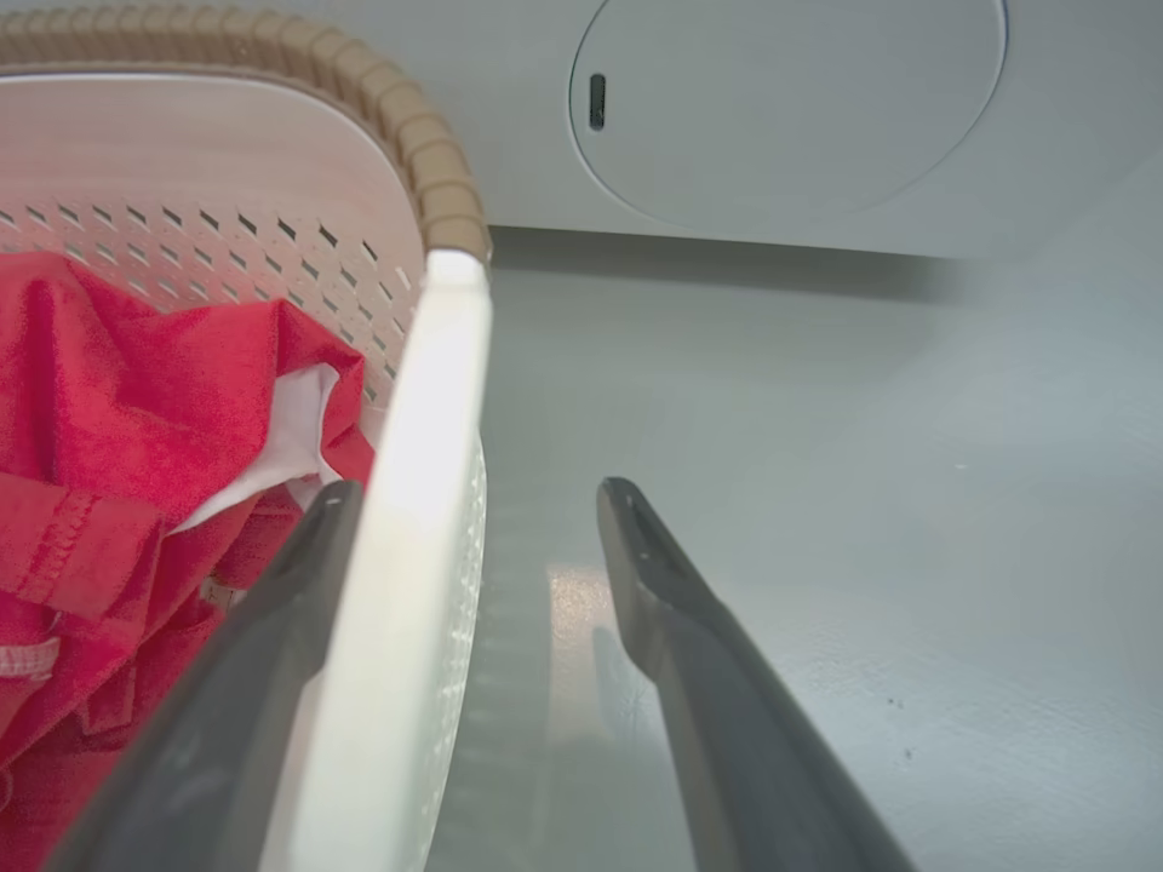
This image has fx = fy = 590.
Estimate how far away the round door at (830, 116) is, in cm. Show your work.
True size ≈ 12.0 cm
Opposite edges: (569, 116), (978, 116)
Apparent size = 978 - 569 = 409 px
Distance = focal length * true size / apparent size = 590 * 12.0 / 409 = 17.3 cm
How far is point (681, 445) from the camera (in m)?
0.239
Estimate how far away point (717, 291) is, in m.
0.256
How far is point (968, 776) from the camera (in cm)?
18.1
